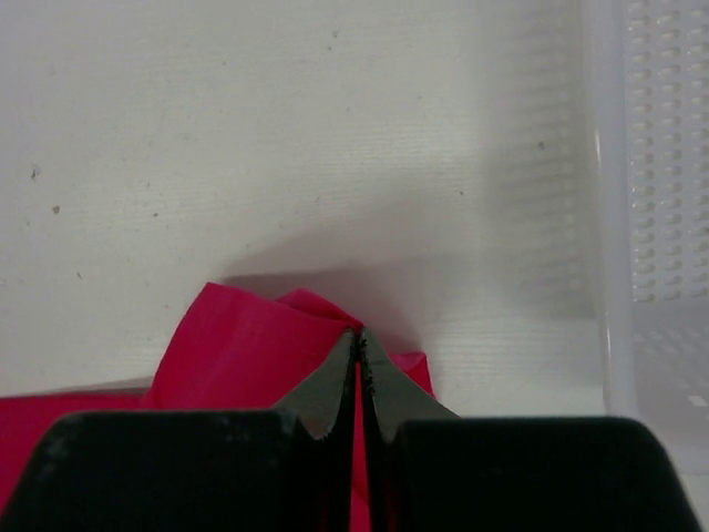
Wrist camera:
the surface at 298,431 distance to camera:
4 cm.
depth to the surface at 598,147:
16 cm.
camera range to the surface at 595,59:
16 cm.
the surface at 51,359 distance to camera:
32 cm.
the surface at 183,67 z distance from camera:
27 cm.
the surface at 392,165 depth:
27 cm.
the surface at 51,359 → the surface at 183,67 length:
23 cm.
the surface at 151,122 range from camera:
28 cm.
